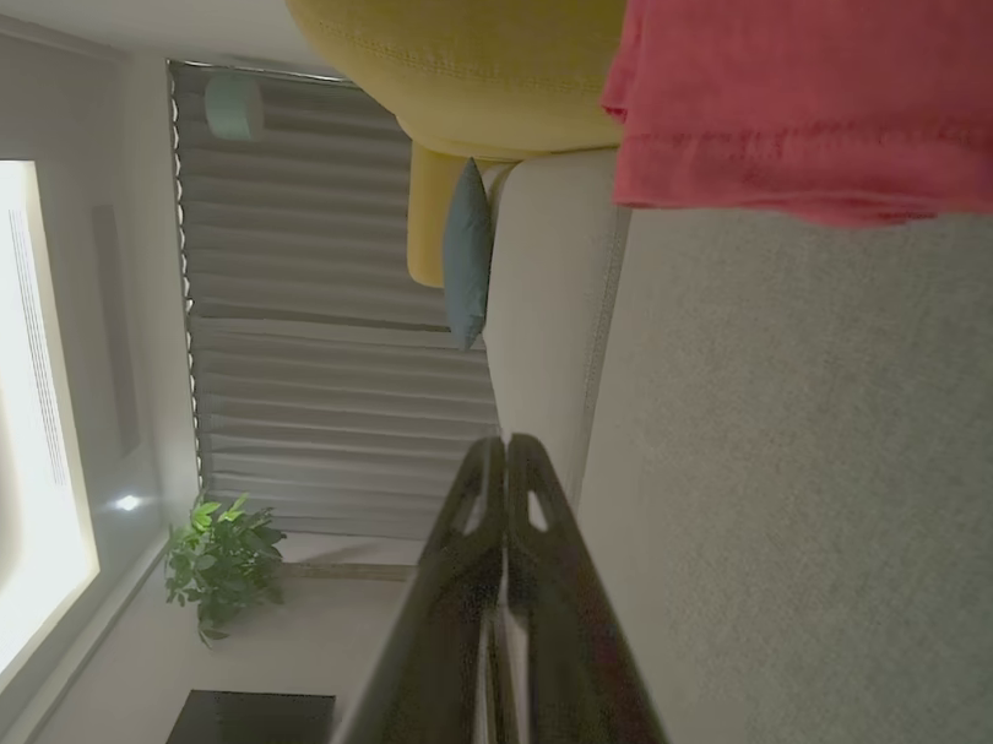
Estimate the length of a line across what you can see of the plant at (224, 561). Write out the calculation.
True span ≈ 74.6 cm
Edges: (167, 599), (273, 530)
Span in the image = √((273 - 167)² + (599 - 530)²) = 126 px
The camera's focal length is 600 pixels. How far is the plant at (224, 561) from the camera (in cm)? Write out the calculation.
Distance from the camera = focal length · true span / span in the image = 600 · 74.6 / 126 = 355.2 cm
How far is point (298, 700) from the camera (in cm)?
299.0
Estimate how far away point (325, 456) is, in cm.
425.5
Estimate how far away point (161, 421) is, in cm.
407.7
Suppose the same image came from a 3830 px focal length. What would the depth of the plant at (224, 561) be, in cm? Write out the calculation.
Distance from the camera = focal length · true span / span in the image = 3830 · 74.6 / 126 = 2267.6 cm
